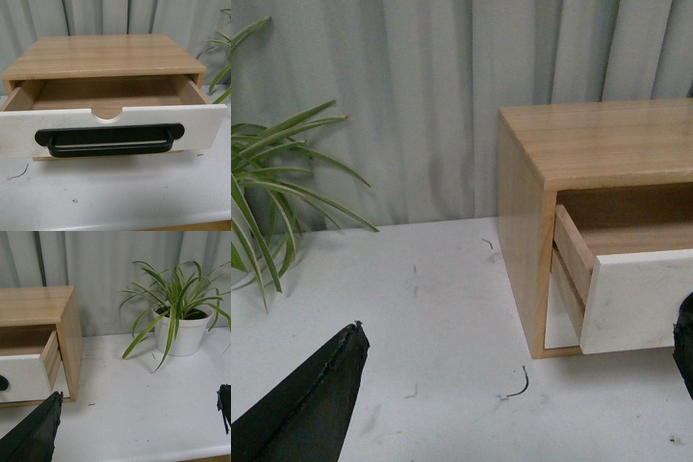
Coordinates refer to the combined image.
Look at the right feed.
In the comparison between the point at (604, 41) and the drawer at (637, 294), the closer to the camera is the drawer at (637, 294).
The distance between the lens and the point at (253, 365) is 0.417m.
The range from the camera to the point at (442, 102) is 0.550m.
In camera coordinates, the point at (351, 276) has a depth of 0.554m.
